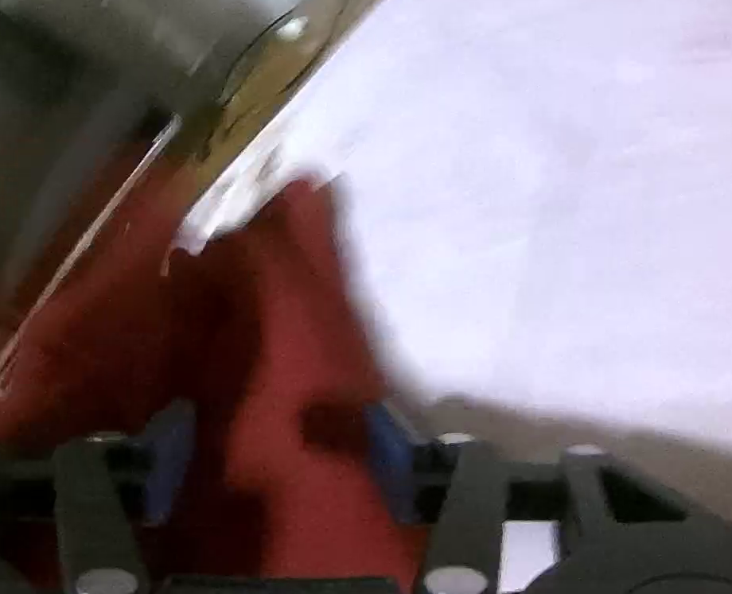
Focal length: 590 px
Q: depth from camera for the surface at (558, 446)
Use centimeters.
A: about 15.3 centimetres
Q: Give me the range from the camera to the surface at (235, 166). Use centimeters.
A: about 44.3 centimetres
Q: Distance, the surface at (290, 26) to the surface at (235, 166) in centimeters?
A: about 54.4 centimetres
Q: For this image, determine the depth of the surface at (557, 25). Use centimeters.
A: about 24.5 centimetres
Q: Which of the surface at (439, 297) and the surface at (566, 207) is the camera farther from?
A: the surface at (439, 297)
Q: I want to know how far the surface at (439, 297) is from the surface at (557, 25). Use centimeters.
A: about 14.1 centimetres
